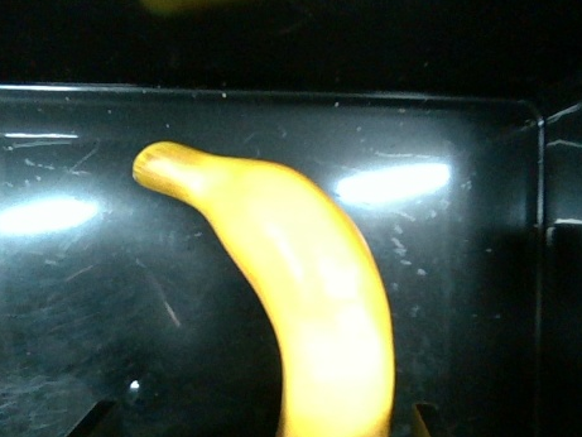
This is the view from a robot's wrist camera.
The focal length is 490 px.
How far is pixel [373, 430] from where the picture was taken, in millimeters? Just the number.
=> 133
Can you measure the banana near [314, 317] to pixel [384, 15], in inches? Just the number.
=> 3.3
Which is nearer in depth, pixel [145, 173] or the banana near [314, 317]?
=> banana near [314, 317]
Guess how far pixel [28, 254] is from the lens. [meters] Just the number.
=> 0.172
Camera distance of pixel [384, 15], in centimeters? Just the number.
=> 13.0
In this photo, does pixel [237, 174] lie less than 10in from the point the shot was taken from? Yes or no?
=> Yes
